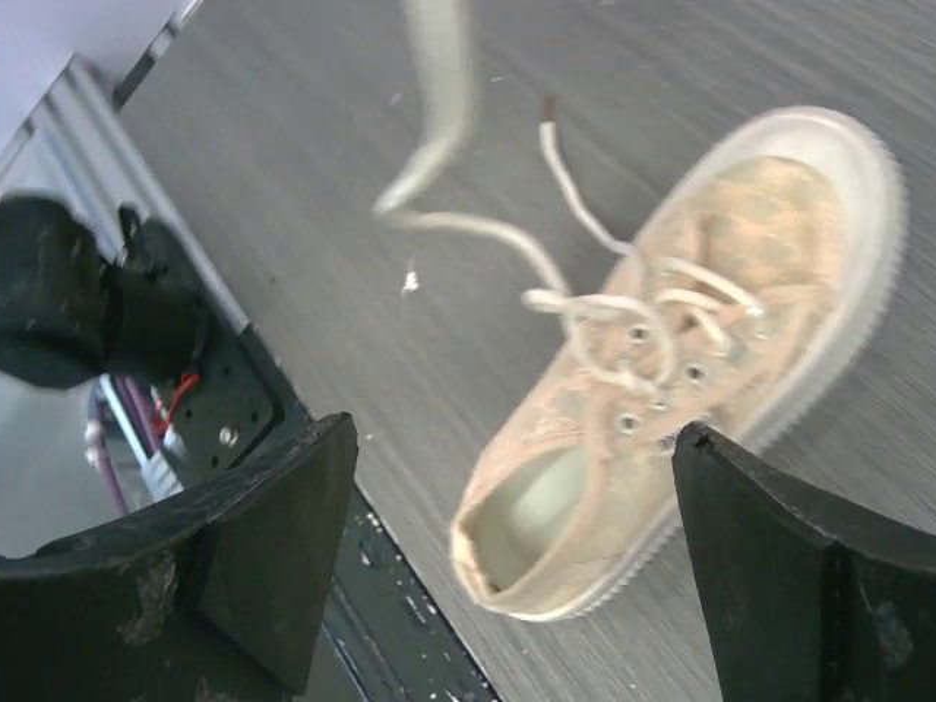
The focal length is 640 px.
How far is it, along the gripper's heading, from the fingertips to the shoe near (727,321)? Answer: Around 0.084 m
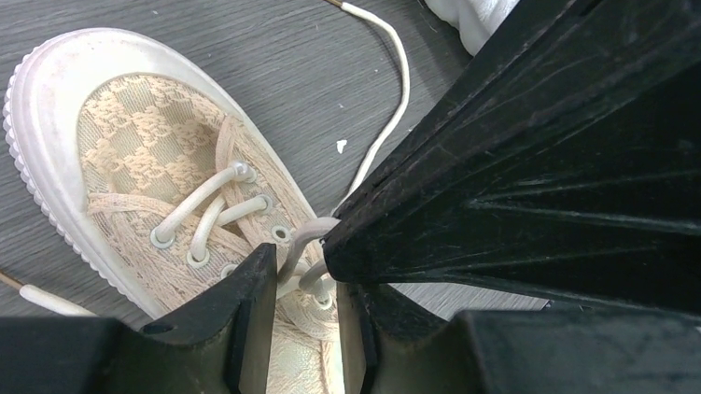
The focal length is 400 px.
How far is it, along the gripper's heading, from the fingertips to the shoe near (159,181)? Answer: Around 0.035 m
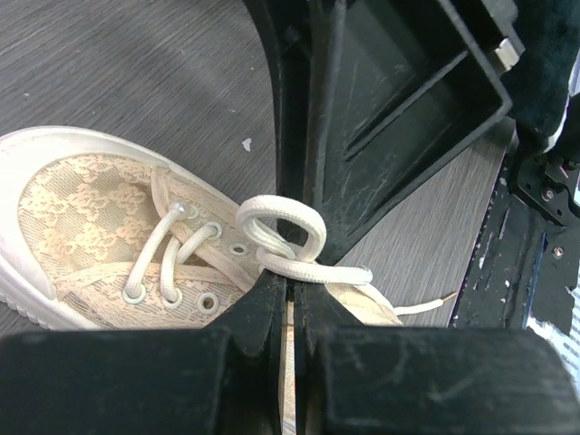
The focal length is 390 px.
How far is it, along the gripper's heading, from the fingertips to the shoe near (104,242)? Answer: Around 0.025 m
